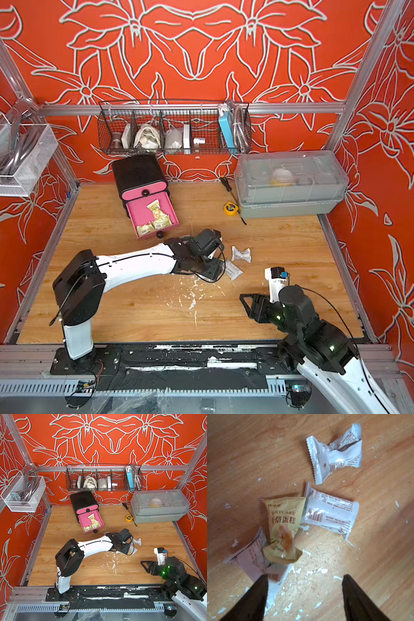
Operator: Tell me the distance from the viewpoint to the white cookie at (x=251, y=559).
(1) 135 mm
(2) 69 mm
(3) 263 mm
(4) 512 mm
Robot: (1) 135 mm
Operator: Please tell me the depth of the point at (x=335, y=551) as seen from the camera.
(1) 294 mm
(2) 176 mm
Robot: (2) 176 mm
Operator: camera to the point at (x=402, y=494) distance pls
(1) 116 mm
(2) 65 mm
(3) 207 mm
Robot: (3) 207 mm
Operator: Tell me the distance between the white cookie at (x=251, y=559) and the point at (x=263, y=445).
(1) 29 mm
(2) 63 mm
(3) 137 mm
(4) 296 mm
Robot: (3) 137 mm
